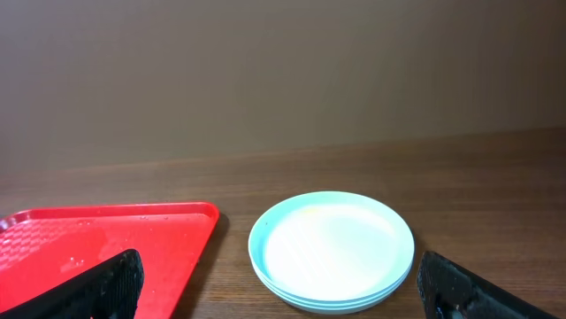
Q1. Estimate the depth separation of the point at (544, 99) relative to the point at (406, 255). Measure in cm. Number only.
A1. 24.8

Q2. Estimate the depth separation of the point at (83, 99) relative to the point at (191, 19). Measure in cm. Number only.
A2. 9.5

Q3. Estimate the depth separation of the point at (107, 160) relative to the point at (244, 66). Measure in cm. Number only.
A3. 12.9

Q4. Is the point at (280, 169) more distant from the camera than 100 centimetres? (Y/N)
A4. N

